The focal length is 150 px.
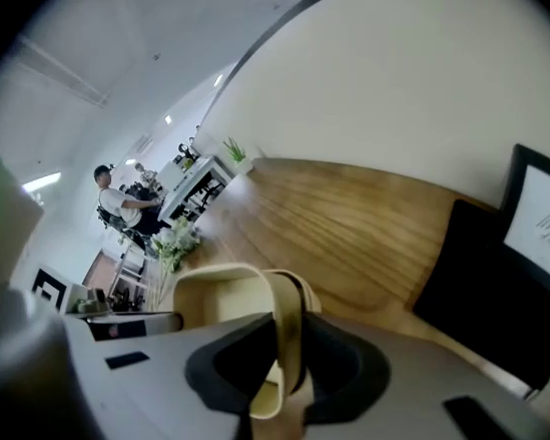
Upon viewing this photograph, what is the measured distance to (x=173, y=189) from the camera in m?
1.629

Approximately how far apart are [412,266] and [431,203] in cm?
9.0

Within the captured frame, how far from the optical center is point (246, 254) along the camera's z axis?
0.272m

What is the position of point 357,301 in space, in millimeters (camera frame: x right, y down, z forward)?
(83, 83, 128)

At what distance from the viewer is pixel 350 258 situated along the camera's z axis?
6.32 inches

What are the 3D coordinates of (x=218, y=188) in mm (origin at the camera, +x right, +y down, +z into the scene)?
(-1151, -644, 3057)

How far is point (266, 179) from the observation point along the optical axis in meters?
0.406

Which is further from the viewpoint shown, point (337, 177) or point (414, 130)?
point (337, 177)

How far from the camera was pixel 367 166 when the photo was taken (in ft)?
0.759

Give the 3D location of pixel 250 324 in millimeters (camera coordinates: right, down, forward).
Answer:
(-16, 62, 79)

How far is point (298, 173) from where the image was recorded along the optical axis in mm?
338

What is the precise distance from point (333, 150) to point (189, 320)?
35.7 centimetres

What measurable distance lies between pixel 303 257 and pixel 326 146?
8.78 inches

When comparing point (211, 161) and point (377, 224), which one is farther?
point (211, 161)

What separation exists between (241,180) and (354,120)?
39.5 centimetres

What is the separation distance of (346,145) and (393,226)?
0.544ft

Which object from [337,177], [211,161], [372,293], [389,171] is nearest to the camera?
[372,293]

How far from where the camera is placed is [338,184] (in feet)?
0.805

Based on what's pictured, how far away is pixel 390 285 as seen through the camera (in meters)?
0.117

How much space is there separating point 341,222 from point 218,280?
17.3cm

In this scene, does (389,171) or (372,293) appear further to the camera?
(389,171)

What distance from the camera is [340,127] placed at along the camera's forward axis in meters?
0.220

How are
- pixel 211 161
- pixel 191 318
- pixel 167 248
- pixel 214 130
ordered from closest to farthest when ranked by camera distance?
pixel 191 318, pixel 167 248, pixel 214 130, pixel 211 161
